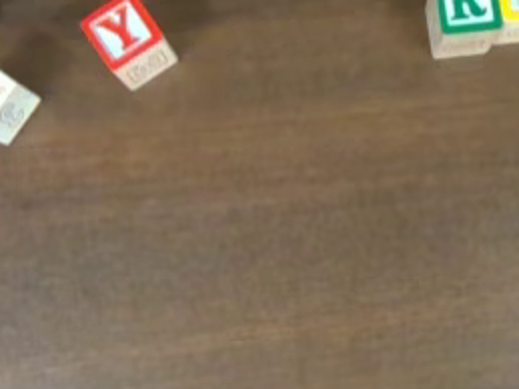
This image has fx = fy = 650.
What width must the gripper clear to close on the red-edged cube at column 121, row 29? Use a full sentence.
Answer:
The real-world width of the red-edged cube at column 121, row 29 is close to 1.2 in.
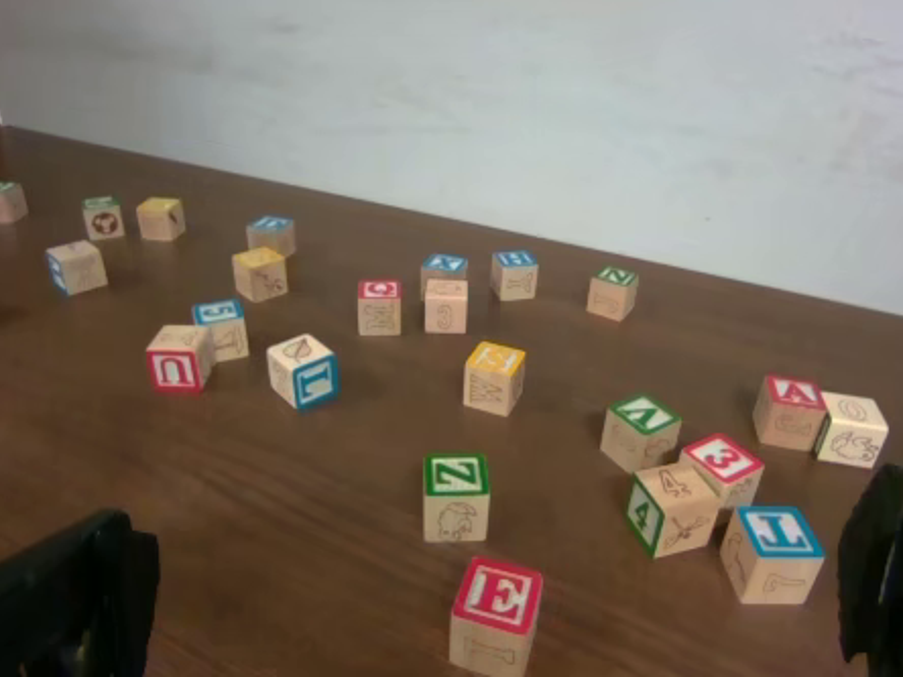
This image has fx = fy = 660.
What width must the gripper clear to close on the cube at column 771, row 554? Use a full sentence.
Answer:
The real-world width of the cube at column 771, row 554 is close to 1.7 in.
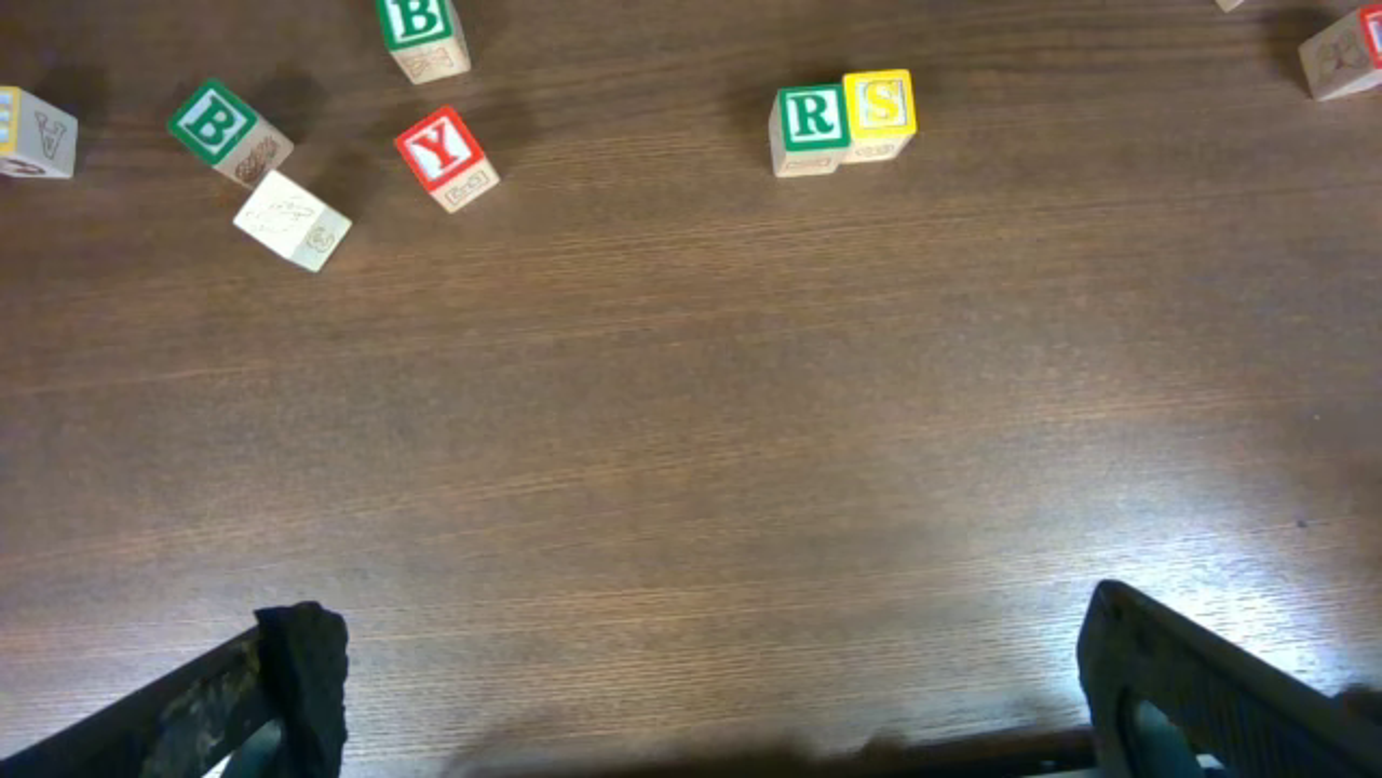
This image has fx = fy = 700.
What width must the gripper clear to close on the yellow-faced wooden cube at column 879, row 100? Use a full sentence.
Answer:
The real-world width of the yellow-faced wooden cube at column 879, row 100 is close to 1.2 in.
